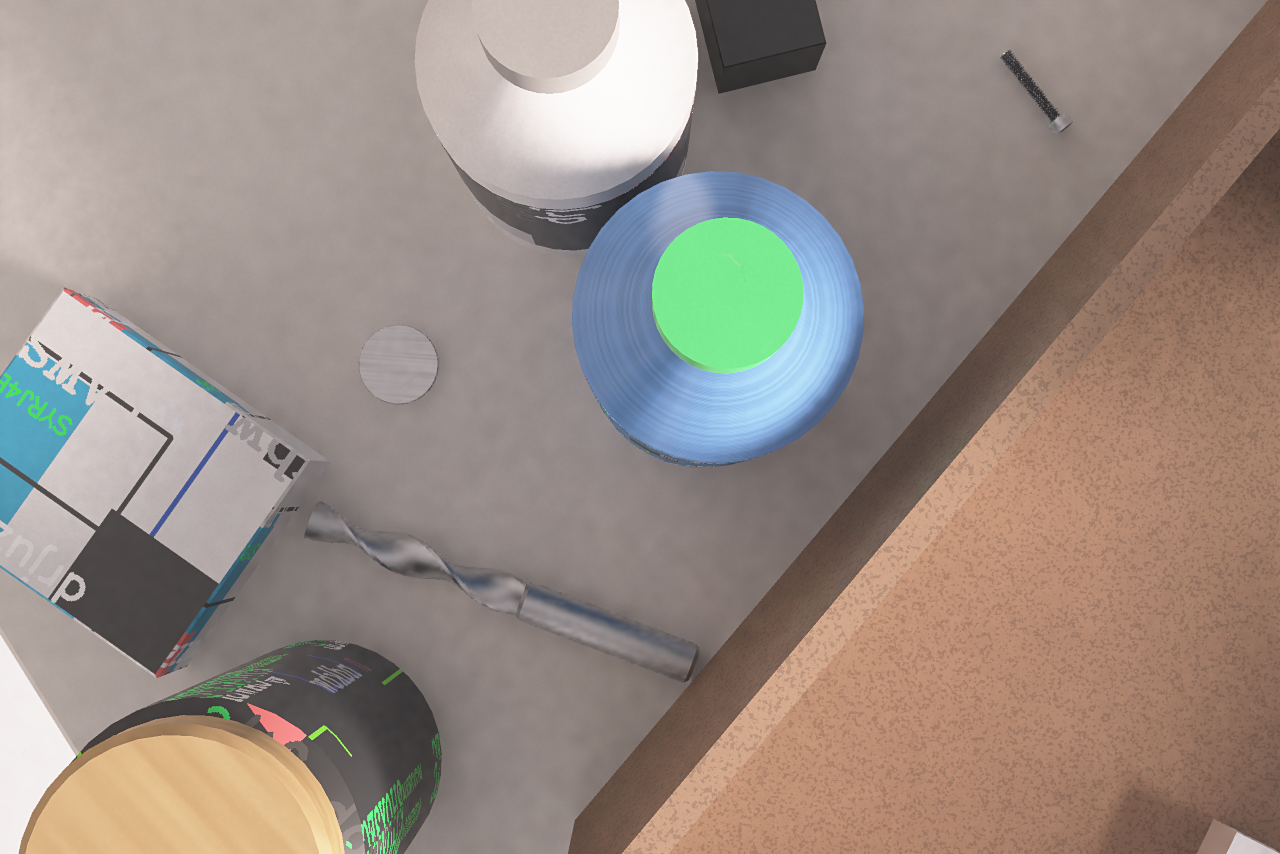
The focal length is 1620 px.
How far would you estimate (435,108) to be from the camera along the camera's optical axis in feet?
1.201

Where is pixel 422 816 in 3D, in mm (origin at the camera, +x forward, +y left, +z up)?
(422, 57, -102)

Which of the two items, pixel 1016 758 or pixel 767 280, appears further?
pixel 1016 758

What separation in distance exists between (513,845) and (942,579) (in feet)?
0.467

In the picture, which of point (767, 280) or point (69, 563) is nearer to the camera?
point (767, 280)

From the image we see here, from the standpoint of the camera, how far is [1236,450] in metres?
0.456

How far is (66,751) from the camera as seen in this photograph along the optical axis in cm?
135.3

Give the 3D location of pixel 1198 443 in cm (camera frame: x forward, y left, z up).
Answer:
(45.6, -15.8, -0.5)

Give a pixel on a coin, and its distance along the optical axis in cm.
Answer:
(398, 364), 45.9 cm

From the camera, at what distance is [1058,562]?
17.92 inches

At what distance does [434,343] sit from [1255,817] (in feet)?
0.875

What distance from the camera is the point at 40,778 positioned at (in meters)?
1.352

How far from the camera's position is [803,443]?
1.508 feet

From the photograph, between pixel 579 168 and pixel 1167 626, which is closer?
pixel 579 168

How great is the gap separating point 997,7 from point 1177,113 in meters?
0.059

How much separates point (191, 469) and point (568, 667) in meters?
0.117

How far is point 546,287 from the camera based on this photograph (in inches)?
18.17

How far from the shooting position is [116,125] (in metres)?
0.464
